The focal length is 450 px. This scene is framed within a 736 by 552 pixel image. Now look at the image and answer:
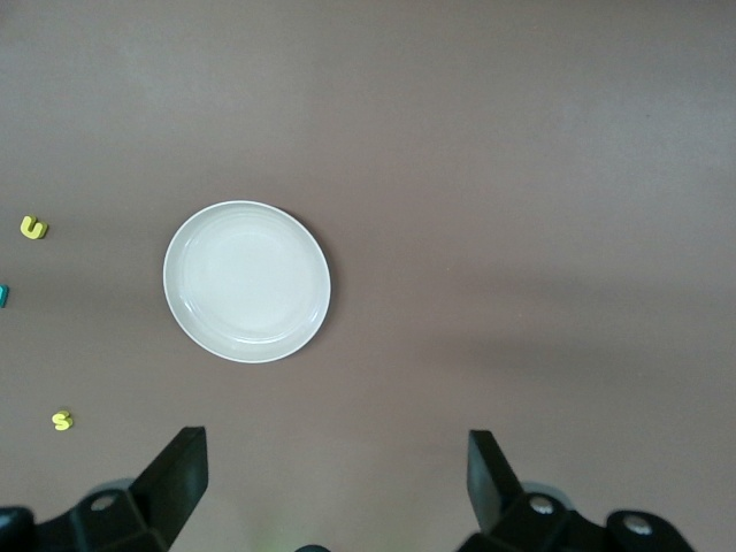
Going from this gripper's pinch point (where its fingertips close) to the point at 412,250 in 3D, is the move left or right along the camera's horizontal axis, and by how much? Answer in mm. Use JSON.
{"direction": "right", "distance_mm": 60}

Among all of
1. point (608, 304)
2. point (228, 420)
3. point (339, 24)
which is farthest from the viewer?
point (228, 420)

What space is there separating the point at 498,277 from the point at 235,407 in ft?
1.259

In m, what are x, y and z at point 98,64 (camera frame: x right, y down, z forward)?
(-0.302, -0.236, 0.488)

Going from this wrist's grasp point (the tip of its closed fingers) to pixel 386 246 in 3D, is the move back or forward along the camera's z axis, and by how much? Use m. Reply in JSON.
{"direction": "forward", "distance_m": 0.370}

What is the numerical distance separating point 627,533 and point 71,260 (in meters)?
0.627

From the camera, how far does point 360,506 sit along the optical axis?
632mm

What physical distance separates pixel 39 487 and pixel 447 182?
0.711m

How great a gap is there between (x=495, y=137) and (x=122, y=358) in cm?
54.2

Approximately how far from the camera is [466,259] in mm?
536

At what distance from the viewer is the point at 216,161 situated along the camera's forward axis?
0.513 m

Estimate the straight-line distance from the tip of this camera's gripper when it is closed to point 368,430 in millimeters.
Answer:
460

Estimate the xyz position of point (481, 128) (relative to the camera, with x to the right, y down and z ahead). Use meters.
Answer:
(0.123, -0.168, 0.497)

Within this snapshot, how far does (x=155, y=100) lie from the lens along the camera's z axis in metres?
0.497

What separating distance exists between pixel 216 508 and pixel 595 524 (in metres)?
0.662

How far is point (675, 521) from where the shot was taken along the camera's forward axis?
0.625 meters

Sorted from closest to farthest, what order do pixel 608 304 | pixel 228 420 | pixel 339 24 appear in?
1. pixel 339 24
2. pixel 608 304
3. pixel 228 420

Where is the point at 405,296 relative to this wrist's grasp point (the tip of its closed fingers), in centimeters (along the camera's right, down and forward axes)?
(5.3, -3.7, 38.6)

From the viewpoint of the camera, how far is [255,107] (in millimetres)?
496

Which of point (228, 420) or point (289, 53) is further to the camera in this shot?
point (228, 420)

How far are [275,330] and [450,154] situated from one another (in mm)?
300

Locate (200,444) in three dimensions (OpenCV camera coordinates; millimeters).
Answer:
(-56, 55, 145)

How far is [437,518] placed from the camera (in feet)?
2.082

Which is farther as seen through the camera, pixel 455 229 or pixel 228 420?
pixel 228 420

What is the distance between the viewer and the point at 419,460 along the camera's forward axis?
0.610m

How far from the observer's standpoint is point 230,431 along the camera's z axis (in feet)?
1.986

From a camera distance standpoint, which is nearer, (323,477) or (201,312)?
(201,312)
